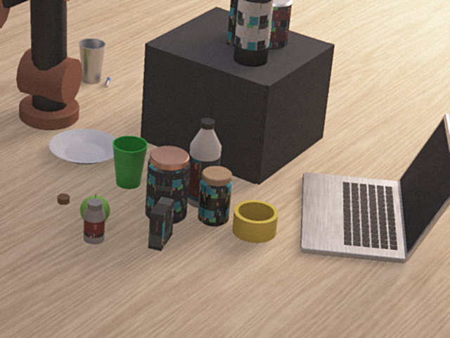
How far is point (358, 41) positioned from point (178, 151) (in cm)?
109.9

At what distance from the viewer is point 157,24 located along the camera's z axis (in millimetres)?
3622

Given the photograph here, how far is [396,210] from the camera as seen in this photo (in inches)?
110.40

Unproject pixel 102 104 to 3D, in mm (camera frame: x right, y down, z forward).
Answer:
(-300, -157, 3165)

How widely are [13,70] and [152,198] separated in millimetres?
794

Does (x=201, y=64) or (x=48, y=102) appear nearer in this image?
(x=201, y=64)

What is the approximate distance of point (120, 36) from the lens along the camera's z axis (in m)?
3.527

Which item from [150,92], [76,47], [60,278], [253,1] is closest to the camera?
[60,278]

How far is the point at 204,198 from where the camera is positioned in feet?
8.805

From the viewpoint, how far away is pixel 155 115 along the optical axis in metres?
2.965

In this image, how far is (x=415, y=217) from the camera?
2.696 meters

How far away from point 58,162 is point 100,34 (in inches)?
28.37

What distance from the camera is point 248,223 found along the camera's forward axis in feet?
8.695

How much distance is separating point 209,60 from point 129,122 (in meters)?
0.334

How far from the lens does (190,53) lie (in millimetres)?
2879

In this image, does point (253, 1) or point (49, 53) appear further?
point (49, 53)

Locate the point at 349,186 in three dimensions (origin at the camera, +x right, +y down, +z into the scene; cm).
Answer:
(27.6, 4.0, 287.8)
